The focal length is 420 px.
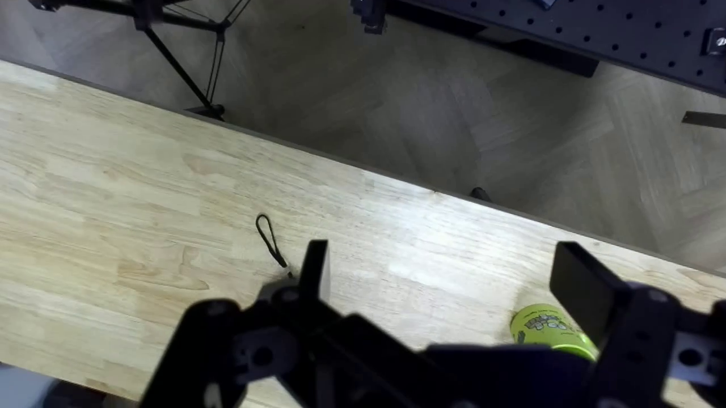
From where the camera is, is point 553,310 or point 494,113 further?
point 494,113

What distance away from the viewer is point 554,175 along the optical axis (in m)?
1.226

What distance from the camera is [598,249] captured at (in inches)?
22.41

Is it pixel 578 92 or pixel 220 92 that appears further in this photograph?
pixel 220 92

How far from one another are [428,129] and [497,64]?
256mm

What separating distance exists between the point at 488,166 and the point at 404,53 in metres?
0.409

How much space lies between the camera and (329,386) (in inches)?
3.87

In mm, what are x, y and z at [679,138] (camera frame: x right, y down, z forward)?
(882, -190, 1167)

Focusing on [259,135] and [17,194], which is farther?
[17,194]

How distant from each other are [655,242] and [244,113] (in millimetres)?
1305

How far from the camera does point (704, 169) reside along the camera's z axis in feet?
3.898

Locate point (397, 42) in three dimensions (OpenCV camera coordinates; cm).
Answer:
(9.1, -46.2, 117.0)

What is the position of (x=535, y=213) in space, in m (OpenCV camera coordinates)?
(0.517, 0.024, 1.265)

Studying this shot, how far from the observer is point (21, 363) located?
72.1cm

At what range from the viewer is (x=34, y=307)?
26.72 inches

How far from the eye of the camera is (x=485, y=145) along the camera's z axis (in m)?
1.219

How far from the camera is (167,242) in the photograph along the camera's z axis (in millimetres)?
619

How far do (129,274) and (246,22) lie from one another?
839 mm

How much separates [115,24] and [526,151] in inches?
50.19

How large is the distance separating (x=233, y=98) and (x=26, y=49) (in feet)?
2.203

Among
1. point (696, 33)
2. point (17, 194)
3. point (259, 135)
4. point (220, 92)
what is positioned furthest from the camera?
point (220, 92)

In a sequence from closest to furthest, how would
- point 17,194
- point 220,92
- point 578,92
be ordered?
1. point 17,194
2. point 578,92
3. point 220,92

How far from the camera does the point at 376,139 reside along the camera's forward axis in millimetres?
1244
